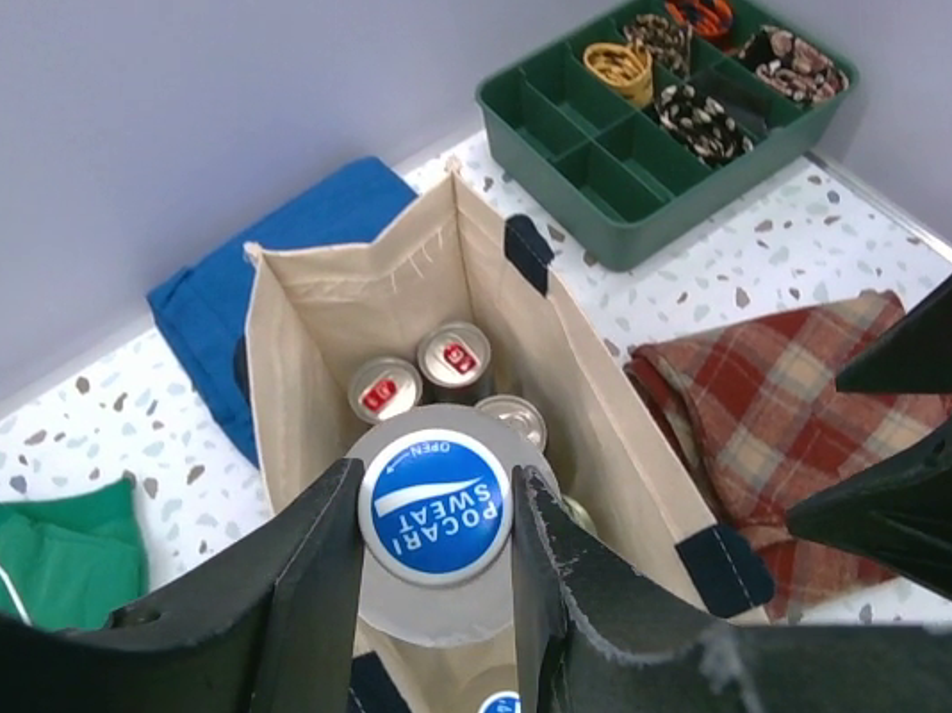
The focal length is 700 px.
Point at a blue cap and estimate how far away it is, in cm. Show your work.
Position in the image: (435, 512)
Edge pixels: (434, 430), (434, 585)
Size in pixels = 585 - 430 = 155 px
Real size ≈ 2.8 cm
Depth = focal length · real size / size in pixels = 700 · 2.8 / 155 = 12.6 cm
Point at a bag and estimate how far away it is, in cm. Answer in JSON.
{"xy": [332, 307], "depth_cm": 43.3}
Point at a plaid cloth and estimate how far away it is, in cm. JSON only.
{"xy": [747, 409], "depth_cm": 55.4}
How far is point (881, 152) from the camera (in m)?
0.71
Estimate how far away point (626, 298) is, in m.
0.66
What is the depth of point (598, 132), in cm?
72.6
